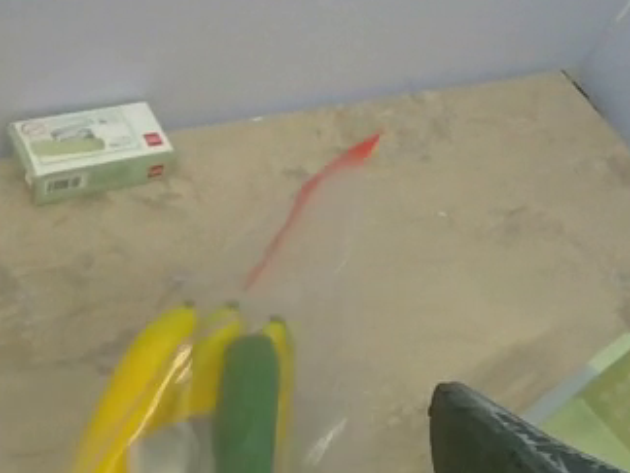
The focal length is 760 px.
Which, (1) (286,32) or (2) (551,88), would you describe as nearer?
(1) (286,32)

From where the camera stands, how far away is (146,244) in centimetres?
56.3

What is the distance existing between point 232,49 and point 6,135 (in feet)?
0.627

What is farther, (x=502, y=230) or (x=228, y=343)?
(x=502, y=230)

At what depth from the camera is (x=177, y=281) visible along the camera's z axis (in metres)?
0.552

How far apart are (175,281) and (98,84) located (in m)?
0.163

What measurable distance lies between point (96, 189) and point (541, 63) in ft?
1.802

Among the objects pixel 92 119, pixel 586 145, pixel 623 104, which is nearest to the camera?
pixel 92 119

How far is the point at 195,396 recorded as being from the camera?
0.367 metres

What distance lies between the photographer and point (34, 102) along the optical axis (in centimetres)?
55.1

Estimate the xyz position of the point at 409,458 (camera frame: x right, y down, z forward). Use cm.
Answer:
(6.5, 15.5, 52.8)

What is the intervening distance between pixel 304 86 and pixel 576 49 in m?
0.378

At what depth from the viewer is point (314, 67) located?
0.685 m

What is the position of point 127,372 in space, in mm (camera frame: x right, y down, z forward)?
(-96, 70, 379)

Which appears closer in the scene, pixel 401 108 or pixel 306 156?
pixel 306 156

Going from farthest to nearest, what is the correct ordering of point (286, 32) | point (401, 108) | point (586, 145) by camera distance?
point (586, 145) → point (401, 108) → point (286, 32)

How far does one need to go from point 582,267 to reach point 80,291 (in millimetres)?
450

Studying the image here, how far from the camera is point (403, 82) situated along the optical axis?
0.775 m

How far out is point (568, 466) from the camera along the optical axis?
10.1cm

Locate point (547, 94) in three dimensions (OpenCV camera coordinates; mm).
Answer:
(255, -156, 868)

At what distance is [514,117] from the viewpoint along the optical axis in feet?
2.689

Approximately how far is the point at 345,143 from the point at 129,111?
0.208 m

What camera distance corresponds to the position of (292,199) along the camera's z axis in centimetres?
64.2
